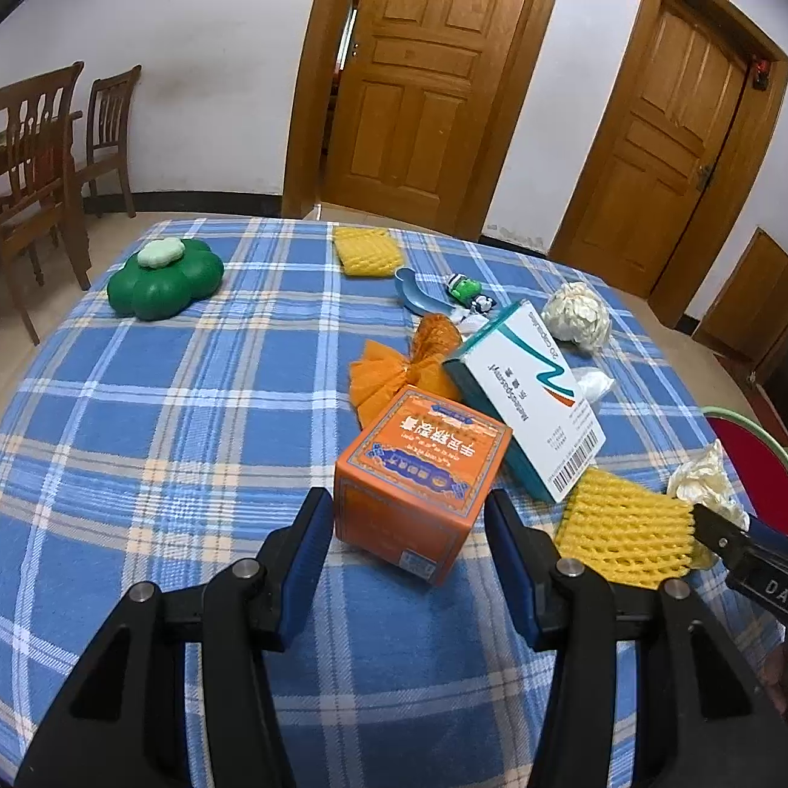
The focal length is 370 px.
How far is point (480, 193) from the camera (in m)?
1.49
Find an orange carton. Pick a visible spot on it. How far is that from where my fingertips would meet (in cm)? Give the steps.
Where the fingertips would meet: at (411, 498), depth ≈ 13.1 cm
Orange carton: at (414, 480), depth ≈ 10.6 cm
Ahead = object depth − fingertip depth = 10.6 − 13.1 = -2.5 cm
Right of the fingertips ≈ 0.1 cm
Down from the fingertips ≈ -1.2 cm
Straight-line distance = √(ahead² + right² + down²) = √((-2.5)² + 0.1² + (-1.2)²) = 2.8 cm
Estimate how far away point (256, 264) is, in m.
0.28
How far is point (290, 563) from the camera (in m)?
0.08
